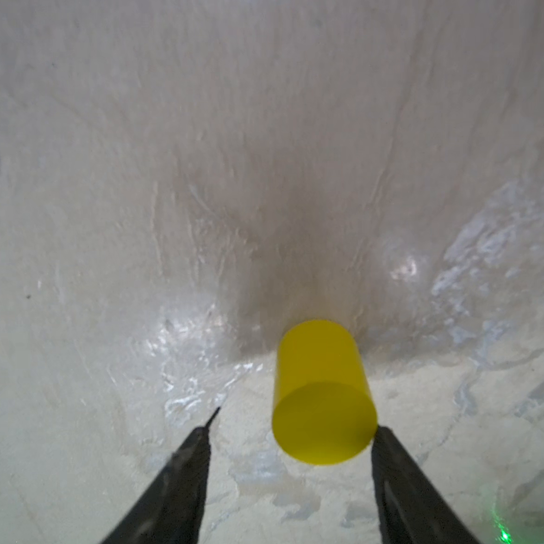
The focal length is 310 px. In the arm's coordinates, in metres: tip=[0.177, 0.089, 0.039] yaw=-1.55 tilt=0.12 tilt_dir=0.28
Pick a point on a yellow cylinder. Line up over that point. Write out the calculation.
Yellow cylinder: pixel (322, 408)
Going straight down, the gripper lands at: (288, 451)
Error right in the picture ≈ 0.009 m
Error up in the picture ≈ 0.019 m
Picture right, in the arm's axes = (cos(yaw), sin(yaw)) = (cos(-1.55), sin(-1.55)) = (0.021, -1.000)
Picture up, in the arm's axes = (-sin(yaw), cos(yaw)) = (1.000, 0.021)
Move = error right × picture right + error up × picture up = 0.009 × (0.021, -1.000) + 0.019 × (1.000, 0.021) = (0.019, -0.009) m
Goal = tip + move = (0.177, 0.089) + (0.019, -0.009) = (0.196, 0.080) m
Length of the move = √(0.019² + (-0.009)²) = 0.021 m
Lined up to begin with (within 0.02 m)? 0.021 ≥ 0.02, so no
